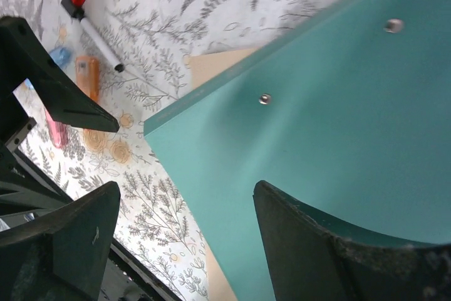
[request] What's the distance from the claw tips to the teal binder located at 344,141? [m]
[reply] 0.126 m
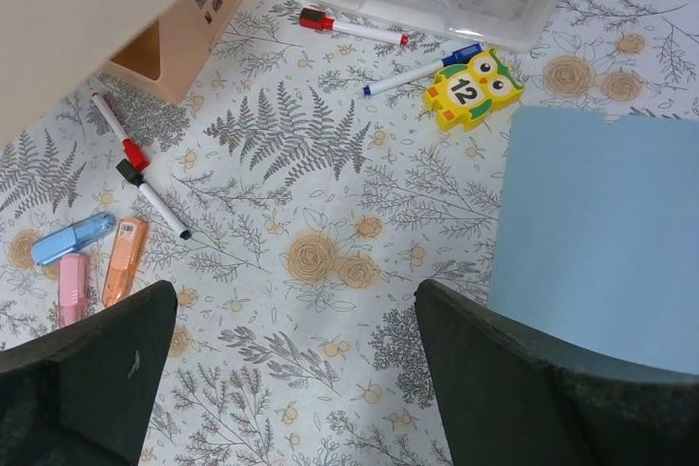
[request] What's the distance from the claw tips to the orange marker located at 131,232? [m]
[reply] 0.280 m
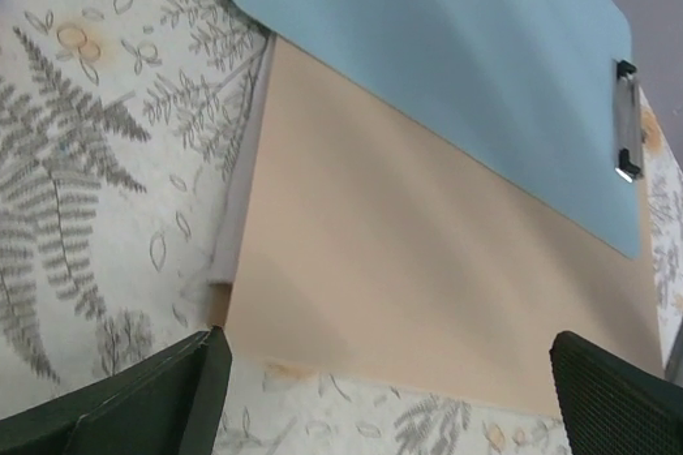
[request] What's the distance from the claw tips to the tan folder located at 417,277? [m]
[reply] 0.102 m
